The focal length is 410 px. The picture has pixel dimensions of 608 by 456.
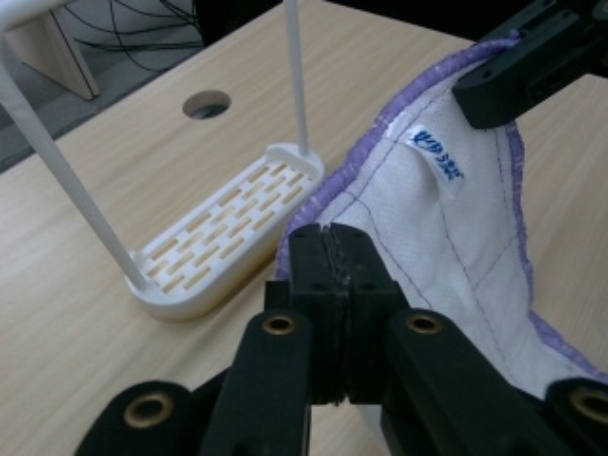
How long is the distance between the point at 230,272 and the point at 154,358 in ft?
0.23

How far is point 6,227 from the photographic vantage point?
326mm

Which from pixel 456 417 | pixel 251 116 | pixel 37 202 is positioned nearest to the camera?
pixel 456 417

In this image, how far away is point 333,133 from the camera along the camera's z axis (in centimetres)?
37.6

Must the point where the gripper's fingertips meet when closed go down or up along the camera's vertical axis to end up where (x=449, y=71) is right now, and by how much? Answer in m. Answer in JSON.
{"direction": "up", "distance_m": 0.061}

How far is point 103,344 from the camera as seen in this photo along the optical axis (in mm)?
260

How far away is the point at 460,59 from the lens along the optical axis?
142 mm

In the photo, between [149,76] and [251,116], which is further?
[149,76]

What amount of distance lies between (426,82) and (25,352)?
0.924 feet

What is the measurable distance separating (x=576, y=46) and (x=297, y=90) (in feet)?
0.58

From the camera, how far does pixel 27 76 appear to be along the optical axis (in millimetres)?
1715

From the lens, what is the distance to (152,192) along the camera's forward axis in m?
0.34

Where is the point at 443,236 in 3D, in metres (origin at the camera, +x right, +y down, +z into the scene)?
(0.044, 0.003, 0.132)

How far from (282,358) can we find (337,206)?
56mm

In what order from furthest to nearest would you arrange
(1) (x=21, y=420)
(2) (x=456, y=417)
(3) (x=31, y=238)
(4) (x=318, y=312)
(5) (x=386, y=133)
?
(3) (x=31, y=238) → (1) (x=21, y=420) → (5) (x=386, y=133) → (4) (x=318, y=312) → (2) (x=456, y=417)

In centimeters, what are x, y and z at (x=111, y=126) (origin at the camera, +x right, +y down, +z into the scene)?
(-19.1, -10.1, 40.2)

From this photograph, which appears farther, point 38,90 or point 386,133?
point 38,90

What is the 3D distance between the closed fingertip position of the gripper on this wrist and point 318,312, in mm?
40

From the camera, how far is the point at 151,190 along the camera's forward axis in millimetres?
343

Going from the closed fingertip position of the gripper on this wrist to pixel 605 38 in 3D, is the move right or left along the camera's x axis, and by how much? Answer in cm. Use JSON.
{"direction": "right", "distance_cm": 8.4}

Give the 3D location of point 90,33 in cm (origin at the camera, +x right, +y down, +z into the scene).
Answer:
(-98.3, -89.6, 185.7)

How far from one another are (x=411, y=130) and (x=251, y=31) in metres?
0.44

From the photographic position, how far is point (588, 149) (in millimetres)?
344

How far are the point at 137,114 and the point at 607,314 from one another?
422mm

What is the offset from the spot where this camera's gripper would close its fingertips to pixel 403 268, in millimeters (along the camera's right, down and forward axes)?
(21, 4, 2)

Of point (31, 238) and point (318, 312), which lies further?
point (31, 238)

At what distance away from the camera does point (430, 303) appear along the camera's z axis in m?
0.12
